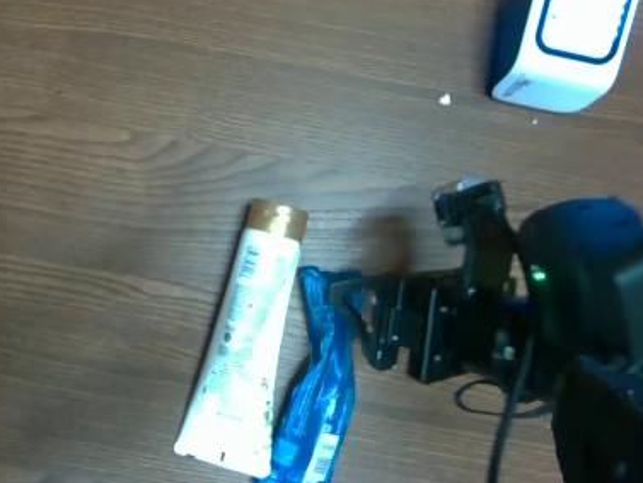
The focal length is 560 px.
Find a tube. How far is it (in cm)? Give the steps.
Pixel: (224, 437)
Edge pixels: (220, 464), (296, 211)
Apparent size = √((296 - 220)² + (464 - 211)²) = 264 px
Physical size ≈ 20.8 cm
Distance from the camera = focal length · physical size / apparent size = 560 · 20.8 / 264 = 44.1 cm
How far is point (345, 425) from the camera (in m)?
0.433
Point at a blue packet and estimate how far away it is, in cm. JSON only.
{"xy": [311, 434], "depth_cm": 42.7}
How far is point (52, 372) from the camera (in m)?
0.450
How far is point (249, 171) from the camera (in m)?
0.491
